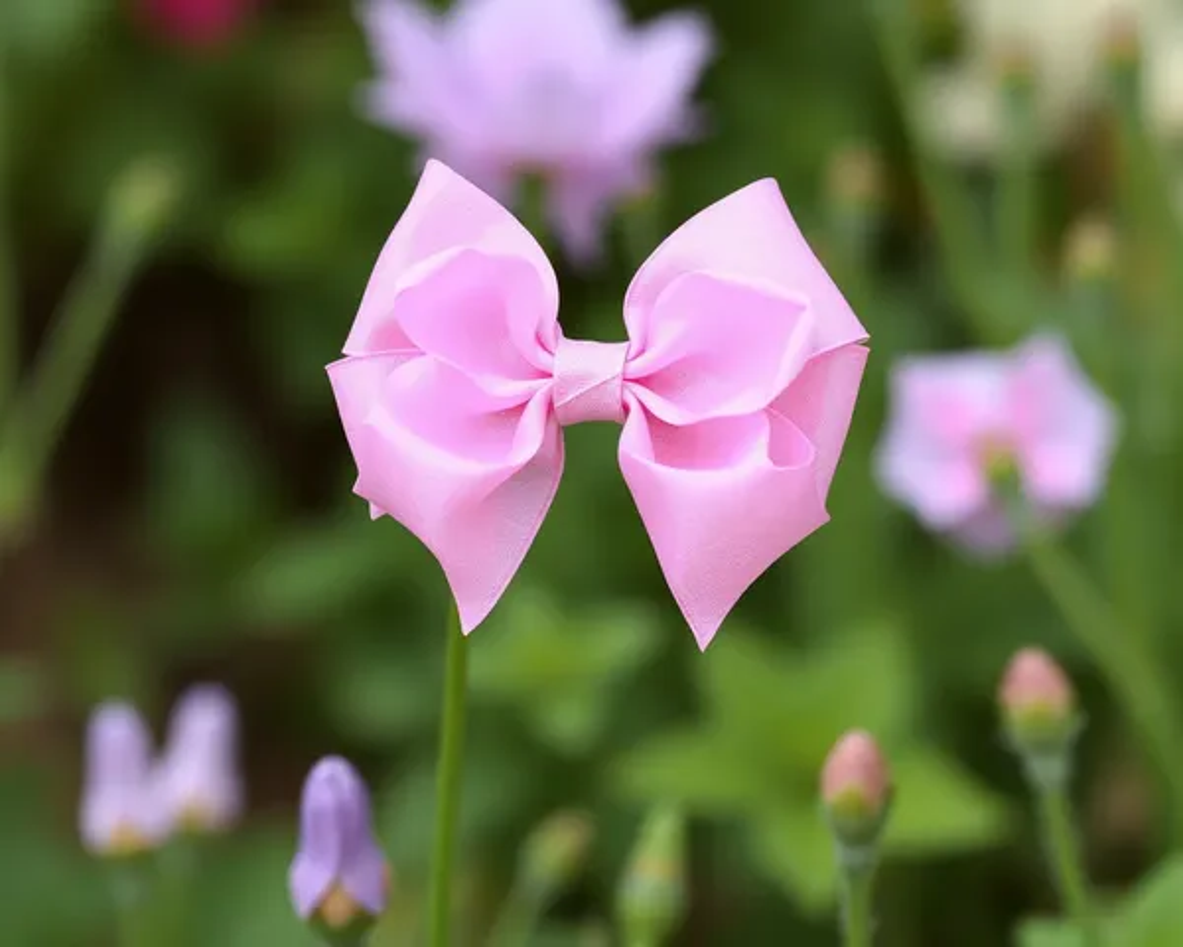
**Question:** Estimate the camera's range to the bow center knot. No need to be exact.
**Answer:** around 424 millimetres

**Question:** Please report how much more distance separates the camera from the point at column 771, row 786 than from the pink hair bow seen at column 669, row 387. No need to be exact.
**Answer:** around 259 millimetres

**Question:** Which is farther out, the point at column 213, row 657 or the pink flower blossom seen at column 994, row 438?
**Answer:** the point at column 213, row 657

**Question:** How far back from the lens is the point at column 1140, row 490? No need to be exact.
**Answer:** around 754 millimetres

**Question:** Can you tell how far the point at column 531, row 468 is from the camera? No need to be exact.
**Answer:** around 427 millimetres

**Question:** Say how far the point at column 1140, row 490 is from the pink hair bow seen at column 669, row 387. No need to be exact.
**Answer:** around 344 millimetres

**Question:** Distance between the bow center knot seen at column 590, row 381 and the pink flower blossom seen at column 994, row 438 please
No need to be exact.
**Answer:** around 281 millimetres

